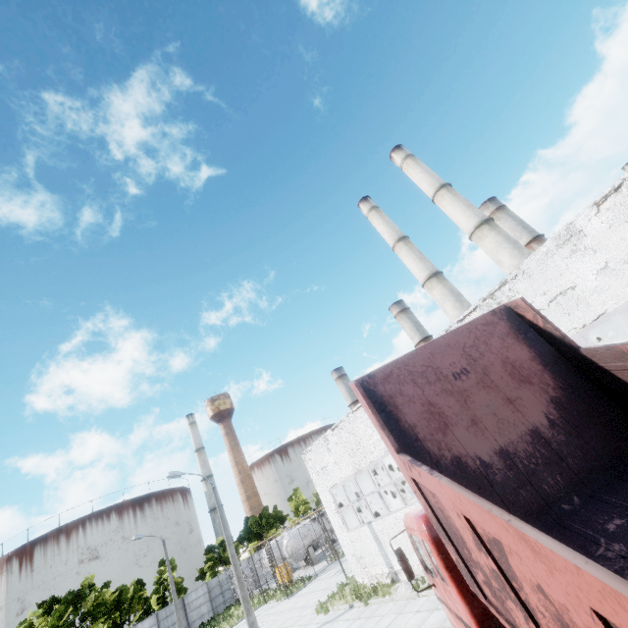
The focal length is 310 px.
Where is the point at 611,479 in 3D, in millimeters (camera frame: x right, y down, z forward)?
(3581, 1988, 3775)

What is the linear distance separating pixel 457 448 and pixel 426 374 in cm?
108

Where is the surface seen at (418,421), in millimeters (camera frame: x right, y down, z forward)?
(1463, 1504, 4395)

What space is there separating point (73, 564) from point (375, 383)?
371 feet

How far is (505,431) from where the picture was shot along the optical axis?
4219 millimetres

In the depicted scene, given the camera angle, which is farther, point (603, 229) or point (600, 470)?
point (603, 229)

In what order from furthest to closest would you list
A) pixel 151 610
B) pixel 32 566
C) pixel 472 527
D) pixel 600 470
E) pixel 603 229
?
pixel 32 566, pixel 151 610, pixel 603 229, pixel 600 470, pixel 472 527

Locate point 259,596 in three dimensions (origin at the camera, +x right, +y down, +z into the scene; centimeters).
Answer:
(-571, 2959, 3294)

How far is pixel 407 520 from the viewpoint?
19.9 ft

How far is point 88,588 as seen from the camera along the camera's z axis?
36.2m

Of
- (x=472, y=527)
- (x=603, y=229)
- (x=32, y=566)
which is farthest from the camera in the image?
(x=32, y=566)

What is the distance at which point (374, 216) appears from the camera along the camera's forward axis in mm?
39906

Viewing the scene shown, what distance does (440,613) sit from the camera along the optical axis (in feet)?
35.4

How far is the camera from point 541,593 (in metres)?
2.04

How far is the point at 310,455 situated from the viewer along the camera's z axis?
20.9m

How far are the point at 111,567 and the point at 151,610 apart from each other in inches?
2252

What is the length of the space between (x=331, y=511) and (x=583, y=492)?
746 inches

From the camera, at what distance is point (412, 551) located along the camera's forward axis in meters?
15.1

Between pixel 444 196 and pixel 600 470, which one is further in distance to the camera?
pixel 444 196

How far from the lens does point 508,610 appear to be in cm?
272

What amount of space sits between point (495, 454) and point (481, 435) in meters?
0.27

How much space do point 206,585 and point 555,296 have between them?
165 ft
